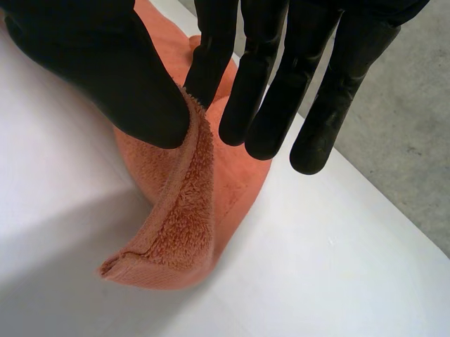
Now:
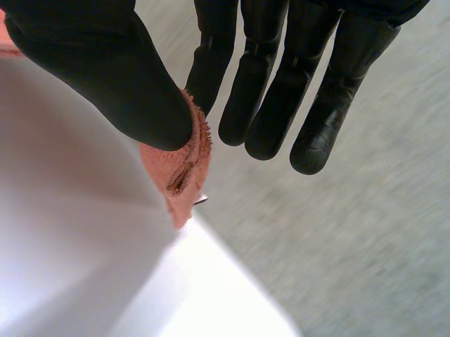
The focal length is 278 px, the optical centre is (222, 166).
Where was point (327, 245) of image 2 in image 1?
out of view
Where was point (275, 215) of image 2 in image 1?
[399, 175]
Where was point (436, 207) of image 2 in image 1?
out of view
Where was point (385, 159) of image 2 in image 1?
out of view
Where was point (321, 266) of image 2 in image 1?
[445, 231]
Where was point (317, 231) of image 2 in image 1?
[447, 195]
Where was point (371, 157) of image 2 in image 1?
out of view
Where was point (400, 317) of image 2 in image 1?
out of view
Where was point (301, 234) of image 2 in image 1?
[426, 197]
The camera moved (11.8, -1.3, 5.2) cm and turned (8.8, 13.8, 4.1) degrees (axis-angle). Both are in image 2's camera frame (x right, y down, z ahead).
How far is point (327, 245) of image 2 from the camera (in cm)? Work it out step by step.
Same point in image 1: out of view, so can't triangulate
Depth ≈ 58.2 cm
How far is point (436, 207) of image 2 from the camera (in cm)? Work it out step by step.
Same point in image 1: out of view, so can't triangulate
Depth ≈ 51.5 cm
